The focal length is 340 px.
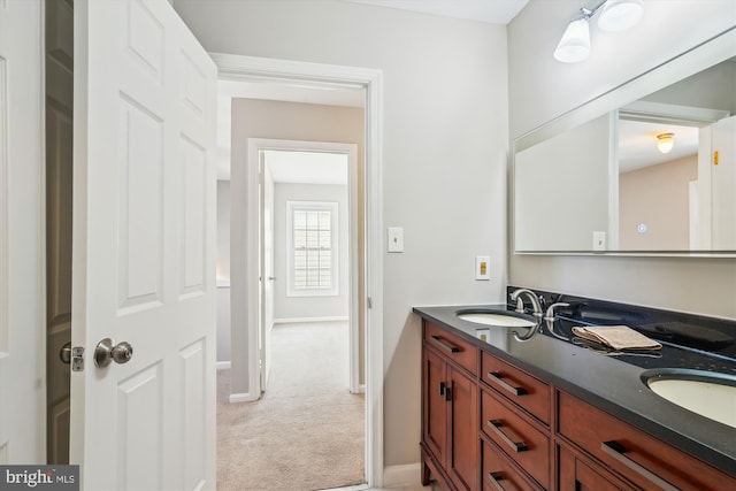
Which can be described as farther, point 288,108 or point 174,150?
point 288,108

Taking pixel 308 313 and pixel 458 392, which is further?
pixel 308 313

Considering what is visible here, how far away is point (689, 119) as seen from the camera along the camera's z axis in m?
1.09

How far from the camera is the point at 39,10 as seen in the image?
3.05 ft

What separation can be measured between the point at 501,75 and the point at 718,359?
65.4 inches

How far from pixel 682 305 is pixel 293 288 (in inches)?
217

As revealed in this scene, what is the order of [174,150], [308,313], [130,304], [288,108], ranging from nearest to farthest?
[130,304], [174,150], [288,108], [308,313]

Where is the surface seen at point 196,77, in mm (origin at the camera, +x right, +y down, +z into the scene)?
(-728, -711, 1452)

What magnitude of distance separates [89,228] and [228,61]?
1130mm

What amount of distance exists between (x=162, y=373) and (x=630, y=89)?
200cm

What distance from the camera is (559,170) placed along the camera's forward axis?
1.63 m

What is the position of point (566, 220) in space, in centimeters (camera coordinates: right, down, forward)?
(91, -12, 158)

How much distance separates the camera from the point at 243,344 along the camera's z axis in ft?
8.96

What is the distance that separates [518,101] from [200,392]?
2161 millimetres

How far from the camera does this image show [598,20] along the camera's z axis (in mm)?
1384

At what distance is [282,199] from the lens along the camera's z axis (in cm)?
602

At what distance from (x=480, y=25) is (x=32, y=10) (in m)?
1.95

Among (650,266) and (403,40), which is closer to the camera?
(650,266)

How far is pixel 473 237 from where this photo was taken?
193 centimetres

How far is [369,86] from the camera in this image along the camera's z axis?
1.81 meters

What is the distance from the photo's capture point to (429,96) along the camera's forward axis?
188cm

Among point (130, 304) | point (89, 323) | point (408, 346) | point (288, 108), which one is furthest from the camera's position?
point (288, 108)

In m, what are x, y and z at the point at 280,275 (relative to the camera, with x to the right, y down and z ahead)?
(-1.55, 0.53, 6.06)
